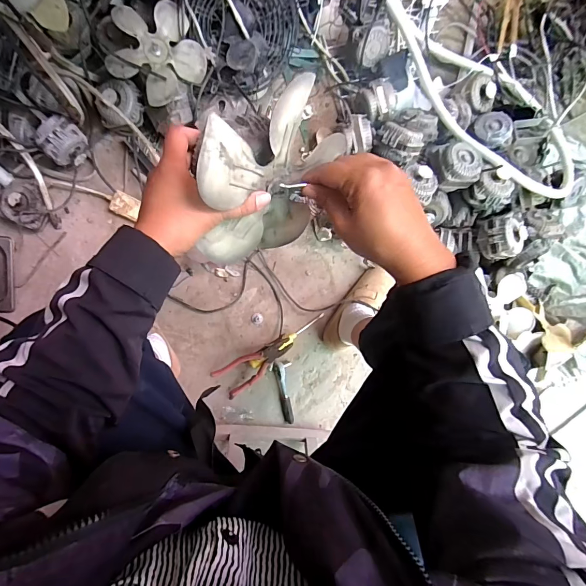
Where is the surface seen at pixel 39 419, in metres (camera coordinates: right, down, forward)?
(-0.200, 0.100, 0.253)

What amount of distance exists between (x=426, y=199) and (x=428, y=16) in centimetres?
45.9

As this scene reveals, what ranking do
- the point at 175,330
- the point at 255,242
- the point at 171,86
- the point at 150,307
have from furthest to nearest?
the point at 175,330 > the point at 171,86 > the point at 255,242 > the point at 150,307

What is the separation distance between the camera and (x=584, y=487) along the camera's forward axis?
124.8cm

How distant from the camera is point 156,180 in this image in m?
0.325

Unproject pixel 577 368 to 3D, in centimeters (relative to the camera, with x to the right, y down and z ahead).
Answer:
(68.9, 19.3, 97.6)

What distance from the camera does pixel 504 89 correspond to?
942mm

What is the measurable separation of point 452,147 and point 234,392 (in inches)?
26.93

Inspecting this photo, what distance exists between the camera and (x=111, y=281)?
11.20 inches

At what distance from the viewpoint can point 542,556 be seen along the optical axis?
22.6cm

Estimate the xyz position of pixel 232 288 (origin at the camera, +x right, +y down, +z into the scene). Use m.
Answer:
(-0.146, -0.007, 0.813)

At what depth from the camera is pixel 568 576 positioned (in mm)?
228

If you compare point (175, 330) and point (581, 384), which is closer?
point (175, 330)

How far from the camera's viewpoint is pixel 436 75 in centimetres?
93.3

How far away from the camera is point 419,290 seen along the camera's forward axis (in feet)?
1.068

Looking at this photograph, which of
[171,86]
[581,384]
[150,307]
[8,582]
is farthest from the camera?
[581,384]

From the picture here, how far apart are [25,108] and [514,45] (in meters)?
1.074

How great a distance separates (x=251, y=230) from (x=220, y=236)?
0.033 meters

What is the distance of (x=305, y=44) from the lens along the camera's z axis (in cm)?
82.4

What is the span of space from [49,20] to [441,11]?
2.786ft

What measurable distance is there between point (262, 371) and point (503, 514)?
1.926 ft

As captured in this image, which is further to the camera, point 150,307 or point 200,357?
point 200,357

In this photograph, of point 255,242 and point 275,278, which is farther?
point 275,278
